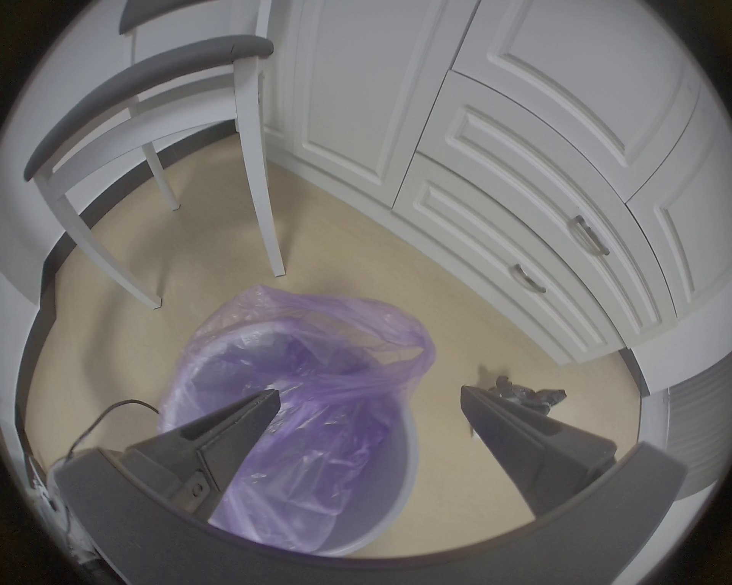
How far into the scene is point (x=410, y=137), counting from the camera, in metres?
0.353 metres

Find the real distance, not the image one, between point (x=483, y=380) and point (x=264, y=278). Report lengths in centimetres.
61.0 centimetres

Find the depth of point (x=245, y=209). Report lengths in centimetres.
52.9 centimetres

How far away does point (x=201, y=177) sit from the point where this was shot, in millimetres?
562 millimetres

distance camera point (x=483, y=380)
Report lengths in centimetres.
44.1 centimetres

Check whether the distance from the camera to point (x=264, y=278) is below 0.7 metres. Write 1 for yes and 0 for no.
1

